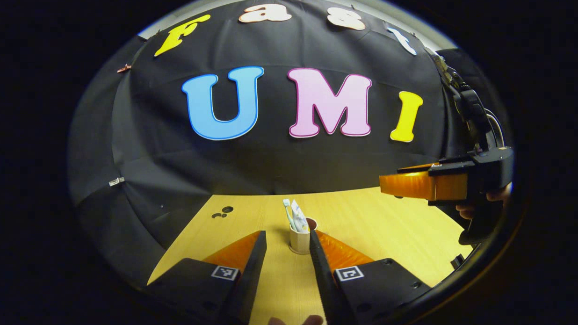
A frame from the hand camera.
From where this photo was taken, how far away is the bench at <392, 228>? Answer: 39.4 centimeters
In this picture, how far from the camera is the spot at <408, 134>? Answer: 57.4 centimeters
Please tell me the depth of the spot at <274, 141> as seen from the camera. Answer: 58.6 centimeters
What's the distance between the spot at <252, 152> and the bench at <392, 228>? Answer: 64.8 centimeters
Between the spot at <284, 222> and the spot at <224, 178>, how much farther out is the latter? Answer: 13.5 centimeters
